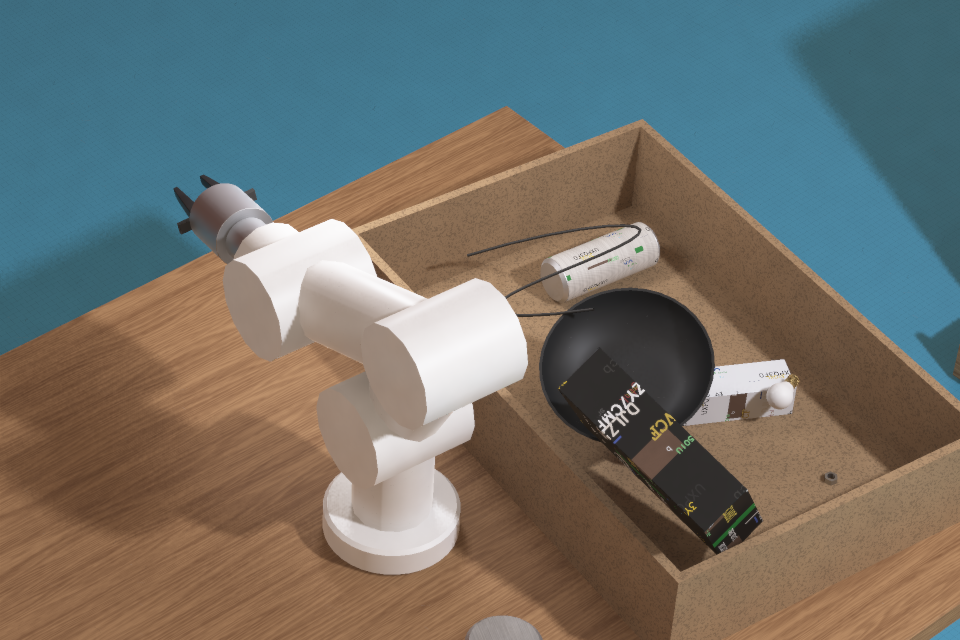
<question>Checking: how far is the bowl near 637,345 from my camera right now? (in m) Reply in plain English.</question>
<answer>2.80 m or so.</answer>
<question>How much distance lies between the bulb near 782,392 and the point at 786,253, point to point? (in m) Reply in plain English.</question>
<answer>Estimated: 0.17 m.</answer>
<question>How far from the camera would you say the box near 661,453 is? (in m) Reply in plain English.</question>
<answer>Around 2.51 m.</answer>
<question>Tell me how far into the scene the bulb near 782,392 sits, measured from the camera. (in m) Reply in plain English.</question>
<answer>Depth: 2.80 m.</answer>
